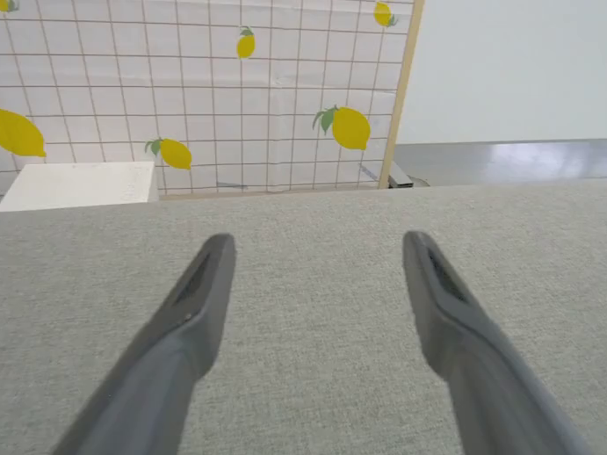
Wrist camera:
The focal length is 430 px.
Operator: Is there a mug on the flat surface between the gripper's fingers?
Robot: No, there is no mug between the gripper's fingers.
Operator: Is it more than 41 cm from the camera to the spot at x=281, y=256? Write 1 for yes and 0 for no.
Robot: 0
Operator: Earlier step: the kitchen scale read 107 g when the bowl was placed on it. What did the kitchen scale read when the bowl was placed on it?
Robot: It read 107 g.
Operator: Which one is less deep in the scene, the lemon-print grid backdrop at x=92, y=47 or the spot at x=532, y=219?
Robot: The spot at x=532, y=219
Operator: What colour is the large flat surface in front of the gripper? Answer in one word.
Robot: Grey
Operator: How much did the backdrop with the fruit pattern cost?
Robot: The photo can't show what the backdrop cost.
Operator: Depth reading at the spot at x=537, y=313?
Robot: 24 cm
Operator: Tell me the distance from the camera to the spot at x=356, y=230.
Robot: 30 cm
